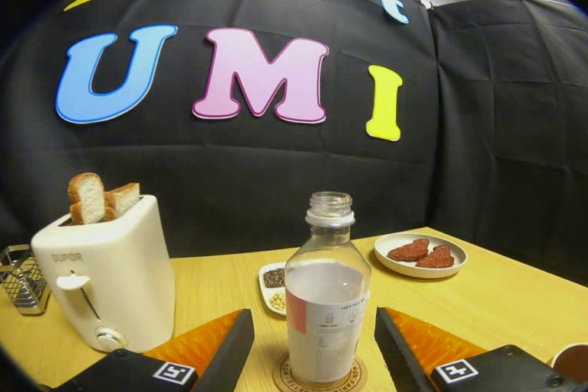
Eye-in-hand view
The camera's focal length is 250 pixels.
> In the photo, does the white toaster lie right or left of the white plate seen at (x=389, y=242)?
left
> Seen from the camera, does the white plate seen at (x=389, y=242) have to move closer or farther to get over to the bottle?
closer
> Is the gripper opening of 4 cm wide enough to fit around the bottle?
nope
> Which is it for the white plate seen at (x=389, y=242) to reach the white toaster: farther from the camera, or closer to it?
closer
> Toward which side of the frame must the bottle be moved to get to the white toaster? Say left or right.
left
